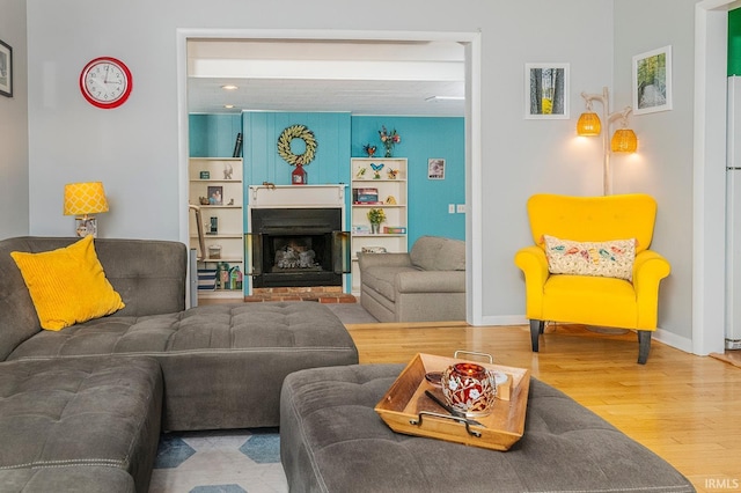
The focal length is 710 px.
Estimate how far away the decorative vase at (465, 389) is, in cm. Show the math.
Endpoints: (441, 388), (496, 388)
Real size ≈ 15.2 cm
Size in the image = 496 - 441 = 55 px
Depth = focal length × real size / size in the image = 710 × 15.2 / 55 = 196.2 cm
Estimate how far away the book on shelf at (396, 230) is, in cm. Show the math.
Endpoints: (383, 229), (406, 231)
Real size ≈ 32.6 cm
Size in the image = √((406 - 383)² + (231 - 229)²) = 23 px
Depth = focal length × real size / size in the image = 710 × 32.6 / 23 = 1006.3 cm
